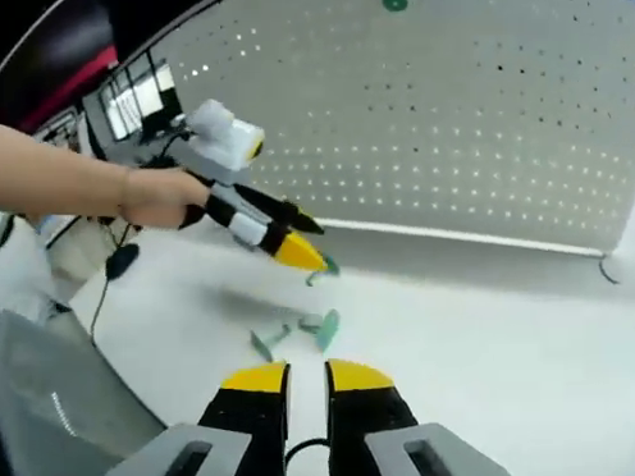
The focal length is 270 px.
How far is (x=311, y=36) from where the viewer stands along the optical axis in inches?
9.87

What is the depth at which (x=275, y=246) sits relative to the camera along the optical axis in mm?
268

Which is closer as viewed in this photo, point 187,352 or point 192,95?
point 187,352

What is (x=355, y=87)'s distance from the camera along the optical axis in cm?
27.7

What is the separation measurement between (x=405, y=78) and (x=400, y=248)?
0.711ft

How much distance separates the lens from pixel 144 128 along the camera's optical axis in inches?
90.73

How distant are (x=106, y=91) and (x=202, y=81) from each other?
6076 mm

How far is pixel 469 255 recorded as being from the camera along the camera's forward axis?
0.316 metres

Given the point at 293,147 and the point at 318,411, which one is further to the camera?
the point at 293,147

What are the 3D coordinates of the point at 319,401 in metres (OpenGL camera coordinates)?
(0.003, -0.148, -0.215)

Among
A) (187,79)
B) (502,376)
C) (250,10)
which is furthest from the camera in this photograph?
(187,79)

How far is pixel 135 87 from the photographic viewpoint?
378.9 centimetres

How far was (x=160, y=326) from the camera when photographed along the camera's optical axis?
317mm

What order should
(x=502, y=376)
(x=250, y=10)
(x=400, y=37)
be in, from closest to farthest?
1. (x=502, y=376)
2. (x=400, y=37)
3. (x=250, y=10)

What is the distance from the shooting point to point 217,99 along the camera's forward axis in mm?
358

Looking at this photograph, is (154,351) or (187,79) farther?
(187,79)

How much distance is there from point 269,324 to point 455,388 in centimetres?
21.0

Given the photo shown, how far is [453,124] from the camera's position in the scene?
25.6 cm

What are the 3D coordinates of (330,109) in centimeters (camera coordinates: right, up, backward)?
(1.8, 15.8, -30.7)

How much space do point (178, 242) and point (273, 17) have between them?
0.429m

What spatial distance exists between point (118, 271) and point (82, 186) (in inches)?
12.74

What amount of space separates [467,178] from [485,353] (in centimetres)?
20.1

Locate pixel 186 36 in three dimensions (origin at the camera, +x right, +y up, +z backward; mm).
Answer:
(-199, 312, -295)
